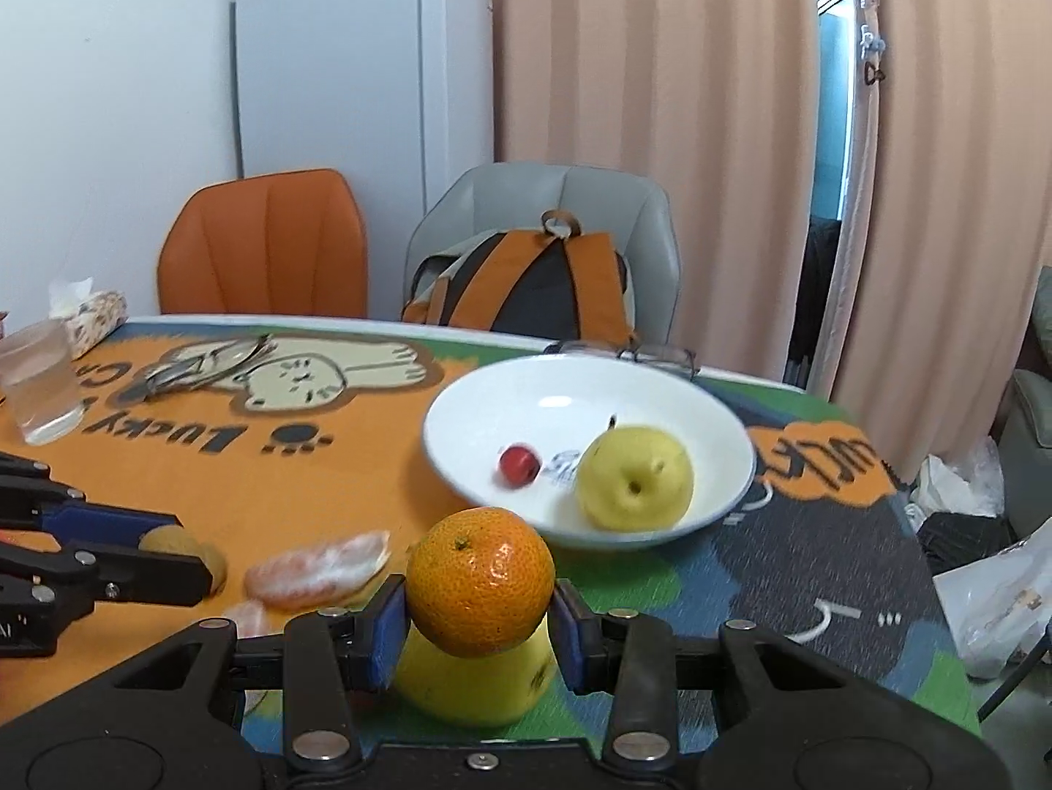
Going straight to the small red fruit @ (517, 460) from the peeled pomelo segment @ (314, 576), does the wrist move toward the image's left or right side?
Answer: right
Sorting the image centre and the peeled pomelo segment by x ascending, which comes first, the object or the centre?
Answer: the object
